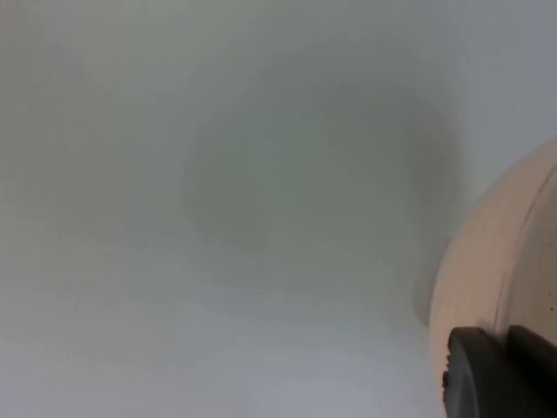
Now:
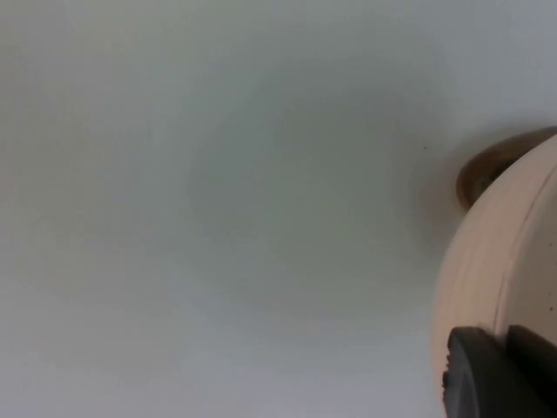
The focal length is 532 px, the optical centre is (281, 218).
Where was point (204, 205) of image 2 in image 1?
[169, 372]
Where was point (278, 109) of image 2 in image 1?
[240, 261]
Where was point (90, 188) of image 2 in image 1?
[51, 373]
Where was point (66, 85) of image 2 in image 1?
[18, 273]
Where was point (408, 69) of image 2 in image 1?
[373, 200]
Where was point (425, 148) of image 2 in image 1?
[395, 280]
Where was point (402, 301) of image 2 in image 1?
out of view
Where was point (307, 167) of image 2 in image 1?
[274, 317]
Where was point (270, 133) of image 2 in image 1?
[233, 288]
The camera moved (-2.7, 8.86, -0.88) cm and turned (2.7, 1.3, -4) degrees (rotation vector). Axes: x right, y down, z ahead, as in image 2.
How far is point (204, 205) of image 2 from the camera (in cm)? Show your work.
Same point in image 1: (169, 372)
Lens distortion: small
With the camera's turn undone = (169, 372) rotated by (-2.7, -1.3, 4) degrees = (143, 392)
Parallax in y = 392 − 205 = 187 px
Pixels from centre = 392 − 218 = 174 px
Depth = (focal length × move down − pixels from centre × move ahead) ÷ parallax = (532 × 8.86 − 174 × (-0.88)) ÷ 187 = (4713.52 − (-153.12)) ÷ 187 = 4866.64 ÷ 187 = 26.0 cm
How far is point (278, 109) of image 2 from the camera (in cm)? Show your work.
Same point in image 1: (240, 261)
Lens distortion: small
With the camera's turn undone = (240, 261) rotated by (-2.7, -1.3, 4) degrees = (224, 283)
Parallax in y = 283 − 109 = 174 px
Pixels from centre = 283 − 218 = 65 px
Depth = (focal length × move down − pixels from centre × move ahead) ÷ parallax = (532 × 8.86 − 65 × (-0.88)) ÷ 174 = (4713.52 − (-57.2)) ÷ 174 = 4770.72 ÷ 174 = 27.4 cm
